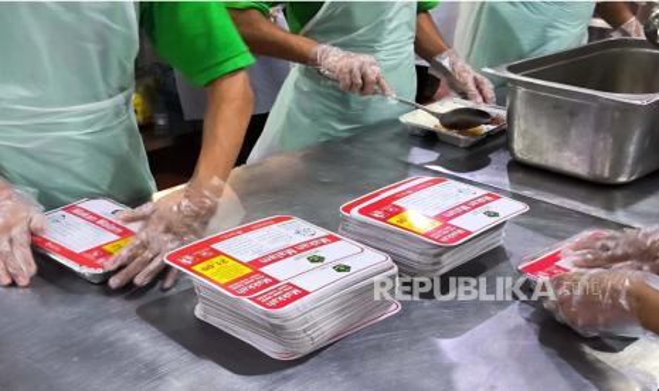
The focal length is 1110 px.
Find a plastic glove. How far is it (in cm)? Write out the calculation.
Position in the image: (163, 233)
Endpoints: (111, 286), (217, 180)
Apparent span = √((217 − 111)² + (286 − 180)²) = 150 px
Physical span ≈ 18.1 cm
Distance from the camera = focal length × physical span / apparent span = 1110 × 18.1 / 150 = 133.9 cm
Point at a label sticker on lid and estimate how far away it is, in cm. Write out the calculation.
Position in the image: (274, 261)
Endpoints: (166, 261), (387, 258)
Apparent span = √((387 − 166)² + (261 − 258)²) = 221 px
Physical span ≈ 23.9 cm
Distance from the camera = focal length × physical span / apparent span = 1110 × 23.9 / 221 = 120.0 cm
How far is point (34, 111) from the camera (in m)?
1.40
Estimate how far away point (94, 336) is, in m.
1.19
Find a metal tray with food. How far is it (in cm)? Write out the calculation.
Position in the image: (449, 135)
Endpoints: (398, 119), (505, 123)
Apparent span = √((505 − 398)² + (123 − 119)²) = 107 px
Physical span ≈ 16.5 cm
Distance from the camera = focal length × physical span / apparent span = 1110 × 16.5 / 107 = 171.2 cm
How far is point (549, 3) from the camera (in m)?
2.14
